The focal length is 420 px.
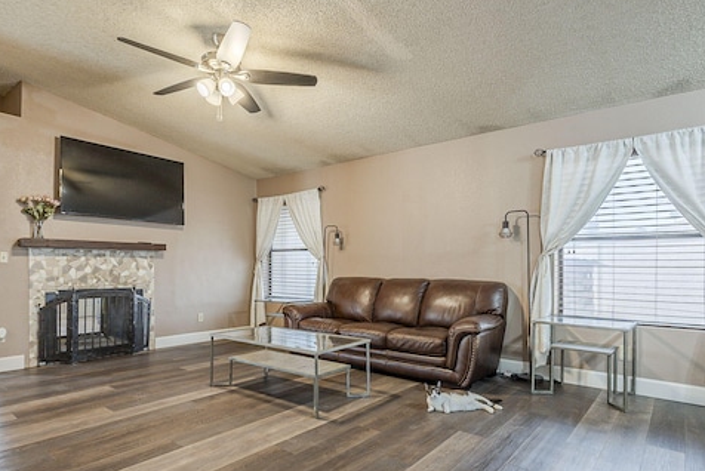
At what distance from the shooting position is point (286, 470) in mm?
2165

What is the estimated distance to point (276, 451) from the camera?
2.39 meters

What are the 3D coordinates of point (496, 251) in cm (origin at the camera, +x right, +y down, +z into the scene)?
(153, 18, 457)

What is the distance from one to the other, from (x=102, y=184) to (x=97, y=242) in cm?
72

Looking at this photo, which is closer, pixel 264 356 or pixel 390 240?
pixel 264 356

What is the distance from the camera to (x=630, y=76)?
349cm

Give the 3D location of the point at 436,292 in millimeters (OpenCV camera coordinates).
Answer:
(908, 640, 4651)

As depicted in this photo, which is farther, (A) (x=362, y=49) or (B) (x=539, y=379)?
(B) (x=539, y=379)

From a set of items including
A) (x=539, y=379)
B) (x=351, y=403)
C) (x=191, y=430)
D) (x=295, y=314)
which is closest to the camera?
(x=191, y=430)

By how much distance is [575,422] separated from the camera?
9.86ft

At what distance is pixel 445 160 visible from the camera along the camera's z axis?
4952mm

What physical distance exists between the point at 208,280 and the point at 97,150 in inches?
89.8

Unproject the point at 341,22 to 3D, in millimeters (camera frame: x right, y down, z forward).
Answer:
(-92, -1523, 3108)

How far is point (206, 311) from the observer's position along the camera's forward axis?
611 cm

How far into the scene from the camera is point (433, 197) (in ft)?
16.5

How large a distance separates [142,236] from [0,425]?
10.1 feet

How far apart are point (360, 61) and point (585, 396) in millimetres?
3419

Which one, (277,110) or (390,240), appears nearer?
(277,110)

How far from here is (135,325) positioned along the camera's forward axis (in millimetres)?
5133

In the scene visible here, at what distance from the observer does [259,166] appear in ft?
20.6

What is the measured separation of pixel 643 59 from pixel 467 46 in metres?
1.28

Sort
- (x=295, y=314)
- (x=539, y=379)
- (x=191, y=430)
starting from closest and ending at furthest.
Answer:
(x=191, y=430)
(x=539, y=379)
(x=295, y=314)

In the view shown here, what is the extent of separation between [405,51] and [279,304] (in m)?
4.28
